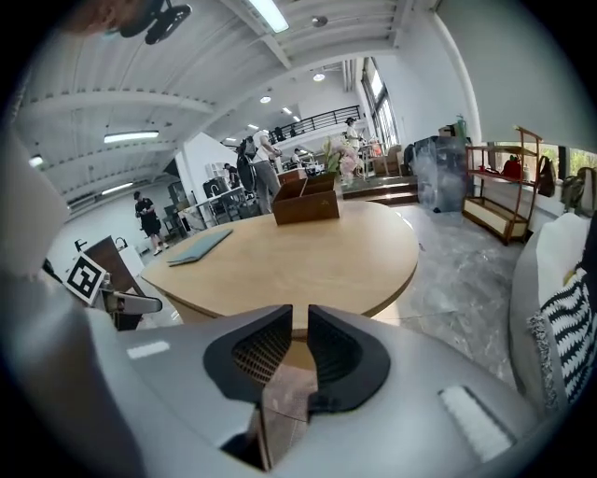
Locate a brown open box and estimate the distance from the camera (centimetres). Answer: (305, 200), 35.7 centimetres
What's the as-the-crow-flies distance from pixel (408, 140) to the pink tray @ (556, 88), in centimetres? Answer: no pink tray visible
